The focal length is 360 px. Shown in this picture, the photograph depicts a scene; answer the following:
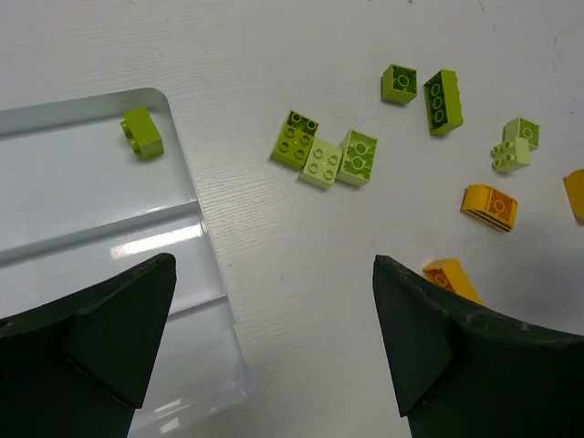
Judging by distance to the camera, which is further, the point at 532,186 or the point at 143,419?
the point at 532,186

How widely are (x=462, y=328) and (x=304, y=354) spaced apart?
0.887 ft

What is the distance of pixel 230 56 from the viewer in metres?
0.36

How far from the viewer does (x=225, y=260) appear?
322 millimetres

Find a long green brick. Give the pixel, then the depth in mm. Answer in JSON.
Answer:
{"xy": [442, 102], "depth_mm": 392}

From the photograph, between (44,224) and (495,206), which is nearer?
(44,224)

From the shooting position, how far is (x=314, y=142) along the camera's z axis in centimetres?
34.7

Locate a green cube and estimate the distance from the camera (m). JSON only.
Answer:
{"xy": [399, 83], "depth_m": 0.383}

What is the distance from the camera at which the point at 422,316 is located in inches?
3.72

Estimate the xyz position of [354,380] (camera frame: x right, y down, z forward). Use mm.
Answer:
(65, 147, 334)

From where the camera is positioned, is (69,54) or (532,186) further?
(532,186)

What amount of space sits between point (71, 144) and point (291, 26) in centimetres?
25.4

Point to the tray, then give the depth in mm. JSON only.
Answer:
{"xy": [196, 228], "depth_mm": 319}

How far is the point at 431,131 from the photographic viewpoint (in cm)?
40.7

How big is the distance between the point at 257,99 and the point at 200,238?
152 mm

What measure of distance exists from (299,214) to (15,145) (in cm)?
25.0

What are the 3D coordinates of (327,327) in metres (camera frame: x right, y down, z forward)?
(0.040, 0.098, 0.336)

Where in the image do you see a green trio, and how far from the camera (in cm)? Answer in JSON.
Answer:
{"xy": [319, 155], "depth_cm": 34.5}

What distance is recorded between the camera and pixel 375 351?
1.129 ft

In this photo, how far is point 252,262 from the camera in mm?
328

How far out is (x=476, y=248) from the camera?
0.40m
